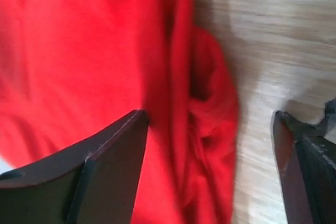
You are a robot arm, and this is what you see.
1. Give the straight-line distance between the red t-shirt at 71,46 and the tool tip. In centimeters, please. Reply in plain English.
The Euclidean distance from the gripper fingertips to the red t-shirt at 71,46 is 8.5 centimeters.
